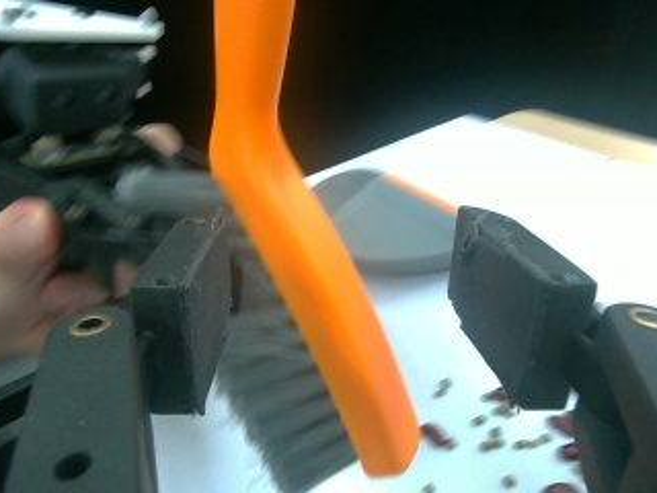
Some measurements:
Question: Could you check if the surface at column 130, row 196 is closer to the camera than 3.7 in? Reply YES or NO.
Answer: NO.

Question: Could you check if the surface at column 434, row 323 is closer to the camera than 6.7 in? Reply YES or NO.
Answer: NO.

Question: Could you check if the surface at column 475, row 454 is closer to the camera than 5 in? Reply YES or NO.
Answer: NO.

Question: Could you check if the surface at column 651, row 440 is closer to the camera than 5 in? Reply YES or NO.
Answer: YES.

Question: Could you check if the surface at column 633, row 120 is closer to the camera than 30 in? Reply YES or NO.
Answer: NO.

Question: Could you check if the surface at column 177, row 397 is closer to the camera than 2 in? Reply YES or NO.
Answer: NO.

